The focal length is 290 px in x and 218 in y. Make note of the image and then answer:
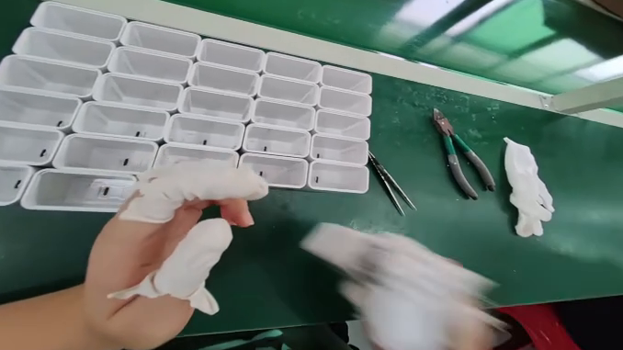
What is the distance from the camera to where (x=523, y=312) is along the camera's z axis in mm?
918

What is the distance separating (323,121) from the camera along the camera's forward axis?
0.325 meters

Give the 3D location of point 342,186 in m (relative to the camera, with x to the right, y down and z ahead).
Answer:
(0.032, 0.012, 0.307)

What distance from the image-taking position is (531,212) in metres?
0.392

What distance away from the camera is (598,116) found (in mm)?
544

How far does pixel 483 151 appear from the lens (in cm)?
40.0

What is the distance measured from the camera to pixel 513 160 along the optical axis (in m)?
0.398

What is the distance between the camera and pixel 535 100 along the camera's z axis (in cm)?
46.2

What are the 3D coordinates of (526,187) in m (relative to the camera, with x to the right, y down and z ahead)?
(0.281, 0.018, 0.390)

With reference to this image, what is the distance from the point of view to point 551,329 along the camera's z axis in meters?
0.911

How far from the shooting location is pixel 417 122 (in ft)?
1.187
